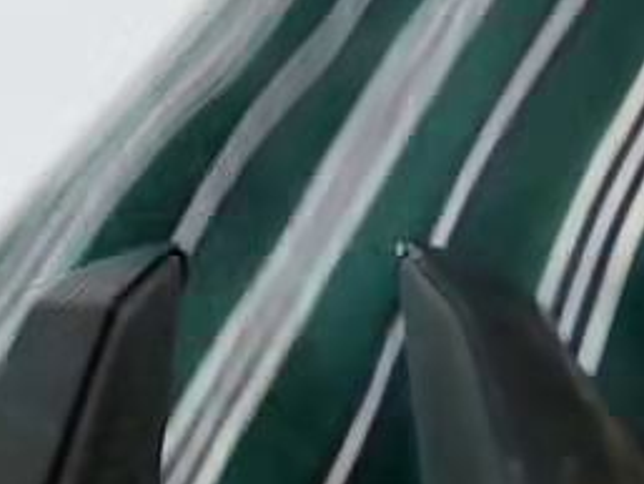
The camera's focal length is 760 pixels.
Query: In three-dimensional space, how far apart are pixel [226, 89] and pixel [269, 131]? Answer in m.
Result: 0.017 m.
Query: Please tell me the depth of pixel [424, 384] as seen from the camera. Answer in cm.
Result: 8.4 cm.
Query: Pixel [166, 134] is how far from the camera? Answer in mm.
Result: 168 mm.
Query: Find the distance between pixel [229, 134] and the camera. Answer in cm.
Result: 16.4 cm.
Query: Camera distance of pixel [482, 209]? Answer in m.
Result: 0.142 m.
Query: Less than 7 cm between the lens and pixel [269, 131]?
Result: No.
